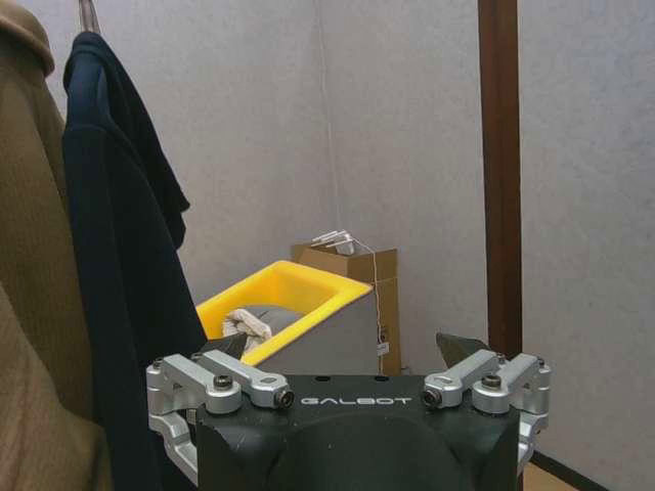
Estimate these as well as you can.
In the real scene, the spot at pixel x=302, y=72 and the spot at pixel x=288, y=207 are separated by 0.54 meters, point to point.
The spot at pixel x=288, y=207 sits 1.66 meters from the camera.
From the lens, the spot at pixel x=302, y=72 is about 1.59 meters away.
